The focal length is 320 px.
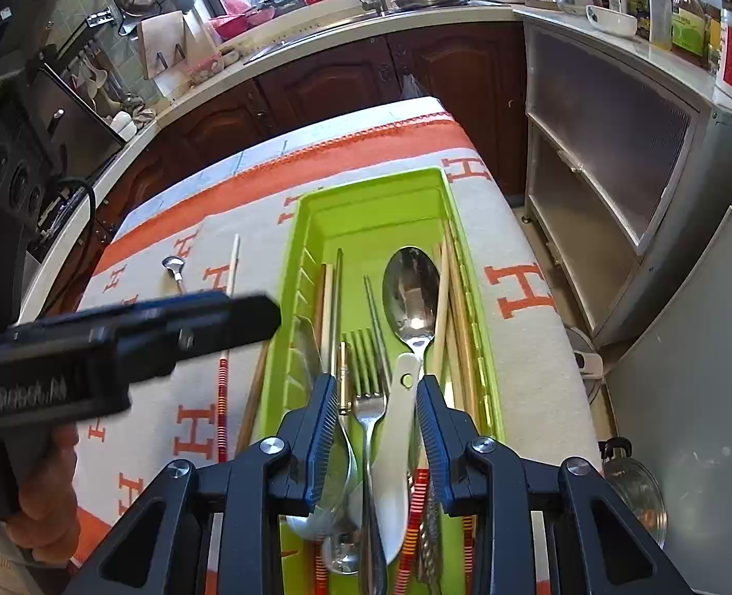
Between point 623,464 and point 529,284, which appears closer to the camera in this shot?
point 529,284

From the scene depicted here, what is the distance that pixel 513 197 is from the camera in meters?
1.041

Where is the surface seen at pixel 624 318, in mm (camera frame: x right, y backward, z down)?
(577, -542, 42)

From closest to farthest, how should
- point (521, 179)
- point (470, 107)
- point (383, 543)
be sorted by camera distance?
point (383, 543)
point (470, 107)
point (521, 179)

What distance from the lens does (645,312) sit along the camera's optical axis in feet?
1.682

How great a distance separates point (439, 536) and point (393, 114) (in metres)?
0.483

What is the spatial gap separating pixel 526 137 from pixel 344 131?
745 millimetres

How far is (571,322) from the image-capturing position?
76.9 cm

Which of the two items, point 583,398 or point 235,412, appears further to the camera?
point 235,412

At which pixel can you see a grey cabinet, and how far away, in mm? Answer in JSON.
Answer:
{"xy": [611, 169], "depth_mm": 441}

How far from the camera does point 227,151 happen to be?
0.869m

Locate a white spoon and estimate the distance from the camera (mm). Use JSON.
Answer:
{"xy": [398, 445], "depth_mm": 150}

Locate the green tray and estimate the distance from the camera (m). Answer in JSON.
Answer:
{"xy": [377, 184], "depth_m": 0.243}

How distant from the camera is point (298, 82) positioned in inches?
28.36

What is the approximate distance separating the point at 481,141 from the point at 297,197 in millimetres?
791

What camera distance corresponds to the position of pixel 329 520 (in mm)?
129

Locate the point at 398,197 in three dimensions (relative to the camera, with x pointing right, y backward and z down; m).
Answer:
(0.026, -0.248, -0.081)

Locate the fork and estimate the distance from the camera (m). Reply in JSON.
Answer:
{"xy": [370, 393], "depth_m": 0.183}

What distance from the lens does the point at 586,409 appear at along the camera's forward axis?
143 mm

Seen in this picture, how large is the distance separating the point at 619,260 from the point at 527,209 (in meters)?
0.551

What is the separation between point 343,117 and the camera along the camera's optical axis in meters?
0.458
